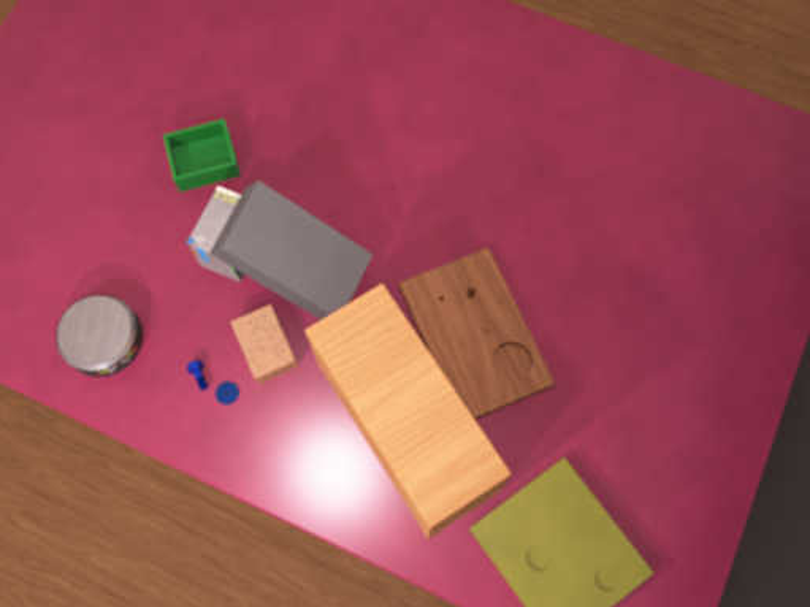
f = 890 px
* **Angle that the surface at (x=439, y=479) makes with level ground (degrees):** 0 degrees
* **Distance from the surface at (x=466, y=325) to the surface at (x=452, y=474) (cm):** 21.1 centimeters
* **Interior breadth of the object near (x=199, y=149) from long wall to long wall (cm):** 5.3 centimeters
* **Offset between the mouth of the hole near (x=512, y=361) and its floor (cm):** 1.1 centimeters
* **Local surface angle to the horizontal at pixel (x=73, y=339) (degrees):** 0 degrees
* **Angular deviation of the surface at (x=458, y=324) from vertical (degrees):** 90 degrees
